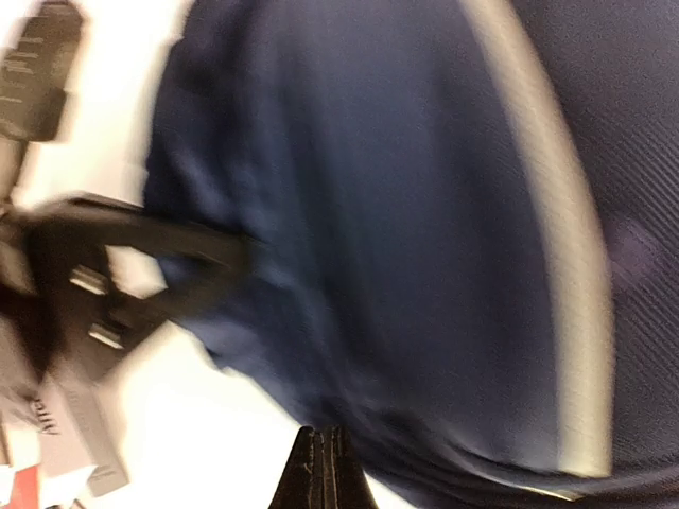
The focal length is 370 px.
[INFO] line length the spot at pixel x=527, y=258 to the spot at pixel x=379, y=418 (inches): 3.0
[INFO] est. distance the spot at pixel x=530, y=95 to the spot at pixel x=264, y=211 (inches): 3.8
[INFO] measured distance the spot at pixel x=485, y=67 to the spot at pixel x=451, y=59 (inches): 0.4
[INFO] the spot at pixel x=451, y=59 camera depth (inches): 3.4
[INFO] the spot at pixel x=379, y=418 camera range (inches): 4.7
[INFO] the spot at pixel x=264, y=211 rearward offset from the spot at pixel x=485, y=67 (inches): 2.0
